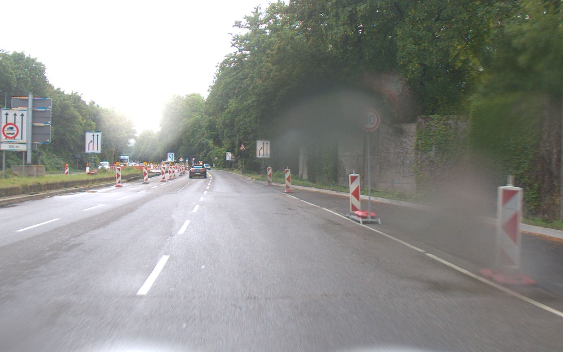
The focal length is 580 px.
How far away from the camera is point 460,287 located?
299 inches

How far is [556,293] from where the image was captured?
24.7 ft

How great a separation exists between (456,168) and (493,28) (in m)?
5.97

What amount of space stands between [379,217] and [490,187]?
250 inches

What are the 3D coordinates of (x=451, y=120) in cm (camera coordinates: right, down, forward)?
(759, -239, 2597)

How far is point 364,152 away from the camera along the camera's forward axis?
36.1 meters

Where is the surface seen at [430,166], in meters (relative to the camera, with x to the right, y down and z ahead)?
(6.78, -0.40, 26.46)

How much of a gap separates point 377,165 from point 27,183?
65.8ft

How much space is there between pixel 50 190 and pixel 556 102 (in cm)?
2255

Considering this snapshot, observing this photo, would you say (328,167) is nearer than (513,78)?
No

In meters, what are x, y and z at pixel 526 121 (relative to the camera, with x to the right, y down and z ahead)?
(8.76, -1.88, 20.90)

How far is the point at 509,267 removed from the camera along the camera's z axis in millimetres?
9325

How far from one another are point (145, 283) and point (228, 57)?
7391 cm

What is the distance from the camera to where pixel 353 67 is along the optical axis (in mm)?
34153

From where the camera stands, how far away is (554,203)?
19.8 m

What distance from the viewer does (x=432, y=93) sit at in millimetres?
31102

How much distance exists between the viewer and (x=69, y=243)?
10909mm

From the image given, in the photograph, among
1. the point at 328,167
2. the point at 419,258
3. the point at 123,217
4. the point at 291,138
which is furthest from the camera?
the point at 291,138

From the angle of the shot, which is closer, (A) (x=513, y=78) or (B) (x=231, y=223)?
(B) (x=231, y=223)

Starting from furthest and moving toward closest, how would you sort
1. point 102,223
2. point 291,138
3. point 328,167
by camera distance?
point 291,138 → point 328,167 → point 102,223

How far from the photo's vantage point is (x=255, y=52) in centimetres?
6064

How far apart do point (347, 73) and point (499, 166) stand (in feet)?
67.4

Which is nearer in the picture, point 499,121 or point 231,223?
point 231,223
